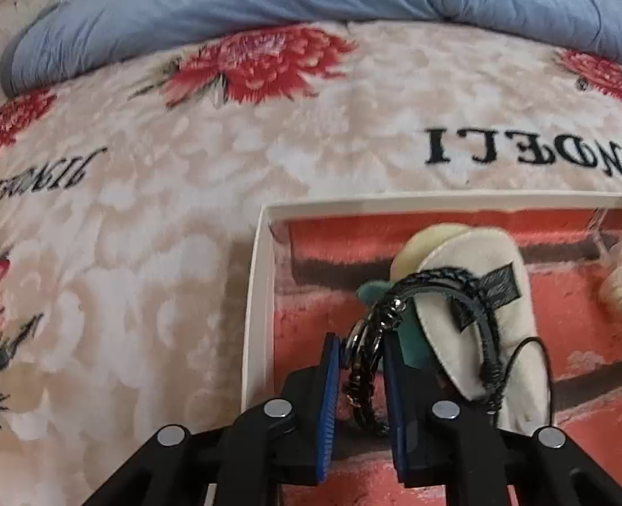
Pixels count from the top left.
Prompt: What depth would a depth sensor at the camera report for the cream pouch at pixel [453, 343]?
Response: Roughly 4.7 in.

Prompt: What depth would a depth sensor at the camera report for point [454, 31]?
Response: Roughly 16.7 in.

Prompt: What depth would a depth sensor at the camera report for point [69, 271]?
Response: Roughly 8.2 in.

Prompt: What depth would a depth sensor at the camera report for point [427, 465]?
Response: Roughly 2.4 in.

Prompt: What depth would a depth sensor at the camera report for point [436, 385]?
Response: Roughly 3.4 in.

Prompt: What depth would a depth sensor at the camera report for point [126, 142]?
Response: Roughly 12.0 in.

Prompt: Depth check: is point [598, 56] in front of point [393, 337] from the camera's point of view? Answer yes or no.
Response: No.

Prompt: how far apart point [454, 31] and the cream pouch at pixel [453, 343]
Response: Around 20.2 in, point to point.

